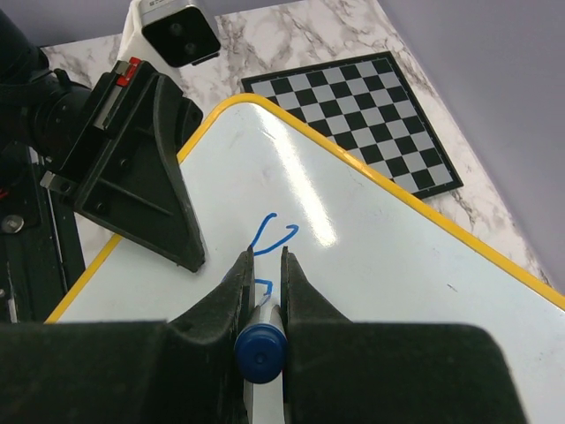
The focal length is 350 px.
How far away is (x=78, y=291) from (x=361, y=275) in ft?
0.571

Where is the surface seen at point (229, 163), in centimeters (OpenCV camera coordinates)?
(-3.5, -3.2, 21.9)

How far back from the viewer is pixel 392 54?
735 mm

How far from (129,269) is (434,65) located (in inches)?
28.30

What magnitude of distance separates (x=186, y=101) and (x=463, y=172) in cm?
57.8

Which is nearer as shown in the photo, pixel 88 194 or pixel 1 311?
pixel 88 194

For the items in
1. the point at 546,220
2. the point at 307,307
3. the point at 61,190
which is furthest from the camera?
the point at 546,220

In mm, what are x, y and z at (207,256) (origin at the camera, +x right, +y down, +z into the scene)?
(-46, 26, 209)

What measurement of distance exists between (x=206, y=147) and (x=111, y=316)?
11.9 cm

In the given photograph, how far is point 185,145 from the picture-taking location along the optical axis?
0.735 ft

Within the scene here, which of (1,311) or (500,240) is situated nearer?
(1,311)

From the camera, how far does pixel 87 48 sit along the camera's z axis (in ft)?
2.130

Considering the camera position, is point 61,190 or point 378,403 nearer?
point 378,403

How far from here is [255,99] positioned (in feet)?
0.742

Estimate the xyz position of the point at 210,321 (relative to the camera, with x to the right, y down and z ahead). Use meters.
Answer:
(-0.016, 0.024, 0.076)

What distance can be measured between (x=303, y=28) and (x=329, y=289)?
690 mm

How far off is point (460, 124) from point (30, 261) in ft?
2.584

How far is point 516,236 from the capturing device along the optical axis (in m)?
0.616

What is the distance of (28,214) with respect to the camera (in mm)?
521

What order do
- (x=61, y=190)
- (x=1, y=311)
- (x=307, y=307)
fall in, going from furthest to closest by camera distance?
1. (x=1, y=311)
2. (x=61, y=190)
3. (x=307, y=307)

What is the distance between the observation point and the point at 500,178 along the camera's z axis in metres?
0.638

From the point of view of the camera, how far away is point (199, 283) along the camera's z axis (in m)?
0.207

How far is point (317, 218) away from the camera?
20.7 centimetres
